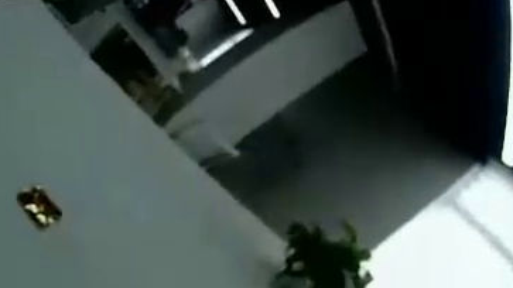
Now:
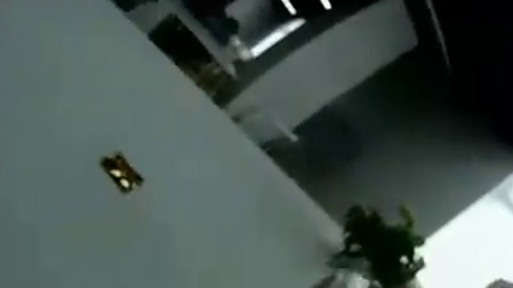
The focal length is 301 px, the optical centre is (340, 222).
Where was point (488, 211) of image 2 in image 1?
[437, 216]
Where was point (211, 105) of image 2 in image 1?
[146, 121]
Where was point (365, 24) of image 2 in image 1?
[312, 33]
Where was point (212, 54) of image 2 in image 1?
[157, 68]
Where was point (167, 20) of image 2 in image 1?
[113, 32]
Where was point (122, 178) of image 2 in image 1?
[39, 213]
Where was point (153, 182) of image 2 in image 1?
[76, 216]
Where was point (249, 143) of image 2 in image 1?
[188, 162]
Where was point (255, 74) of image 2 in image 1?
[200, 86]
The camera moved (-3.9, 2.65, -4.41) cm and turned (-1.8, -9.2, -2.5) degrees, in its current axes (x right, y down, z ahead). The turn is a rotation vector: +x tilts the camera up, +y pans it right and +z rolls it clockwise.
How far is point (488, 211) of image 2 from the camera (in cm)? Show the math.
Match in image 1: (437, 216)
Lens distortion: too large to triangulate
Depth by eye: about 254.2 cm
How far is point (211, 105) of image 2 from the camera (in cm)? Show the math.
Match in image 1: (146, 121)
Lens distortion: too large to triangulate
Depth by eye: about 98.7 cm
